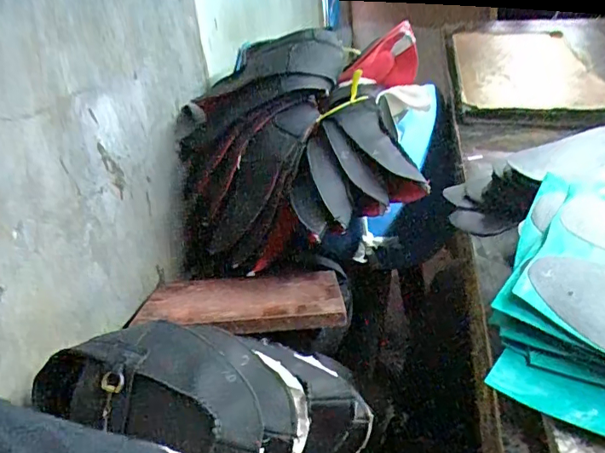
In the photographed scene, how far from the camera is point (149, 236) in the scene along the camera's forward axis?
0.805 metres

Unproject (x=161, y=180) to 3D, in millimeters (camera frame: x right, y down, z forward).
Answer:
(-216, -71, 789)

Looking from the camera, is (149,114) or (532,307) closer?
(532,307)

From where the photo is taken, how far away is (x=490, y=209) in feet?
2.006

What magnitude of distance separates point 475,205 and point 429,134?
1.104 ft

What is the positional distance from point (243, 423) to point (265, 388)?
0.039 m

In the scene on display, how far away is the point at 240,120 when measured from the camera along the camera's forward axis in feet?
2.606

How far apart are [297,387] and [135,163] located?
1.334ft

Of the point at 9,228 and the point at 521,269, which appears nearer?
the point at 521,269

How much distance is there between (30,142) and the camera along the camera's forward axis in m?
0.556

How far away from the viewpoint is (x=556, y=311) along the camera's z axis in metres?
0.379

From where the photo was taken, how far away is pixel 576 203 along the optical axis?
0.460m

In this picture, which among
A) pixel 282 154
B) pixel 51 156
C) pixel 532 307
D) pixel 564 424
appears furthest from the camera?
pixel 282 154

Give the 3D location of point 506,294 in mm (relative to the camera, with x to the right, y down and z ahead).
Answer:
(155, 52, 392)

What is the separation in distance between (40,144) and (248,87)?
0.337 m

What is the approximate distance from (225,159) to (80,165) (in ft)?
0.714

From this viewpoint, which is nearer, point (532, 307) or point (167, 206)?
point (532, 307)

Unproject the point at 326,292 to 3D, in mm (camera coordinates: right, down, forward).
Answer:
(33, 91, 711)

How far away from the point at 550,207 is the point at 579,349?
155 mm

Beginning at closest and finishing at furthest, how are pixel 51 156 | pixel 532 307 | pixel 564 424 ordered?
1. pixel 564 424
2. pixel 532 307
3. pixel 51 156

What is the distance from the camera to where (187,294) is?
76.9 centimetres

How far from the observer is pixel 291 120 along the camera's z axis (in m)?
0.777

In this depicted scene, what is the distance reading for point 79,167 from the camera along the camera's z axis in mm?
642
